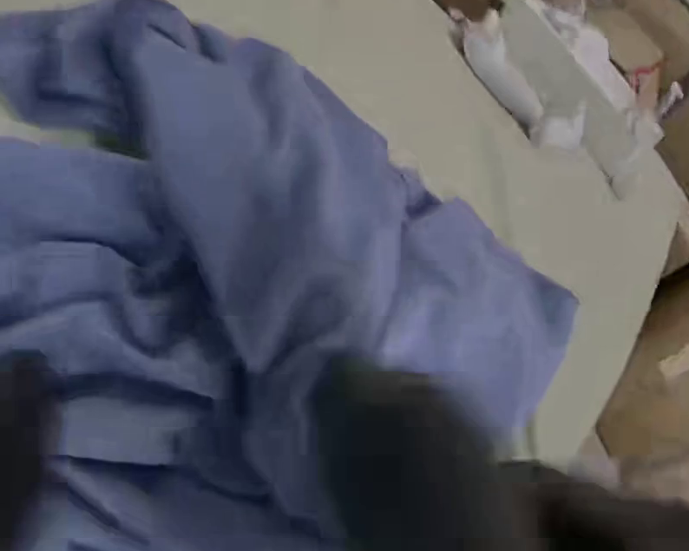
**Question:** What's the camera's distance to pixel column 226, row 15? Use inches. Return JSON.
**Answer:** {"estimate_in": 13.5}

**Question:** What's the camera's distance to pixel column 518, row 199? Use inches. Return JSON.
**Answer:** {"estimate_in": 18.7}

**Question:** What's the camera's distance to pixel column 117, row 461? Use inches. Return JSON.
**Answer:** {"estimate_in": 6.4}

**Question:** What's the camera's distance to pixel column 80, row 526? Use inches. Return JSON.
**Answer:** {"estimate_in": 6.2}

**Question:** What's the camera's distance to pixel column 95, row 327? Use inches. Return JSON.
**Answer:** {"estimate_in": 6.7}

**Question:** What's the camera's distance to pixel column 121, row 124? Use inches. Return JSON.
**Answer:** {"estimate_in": 9.4}

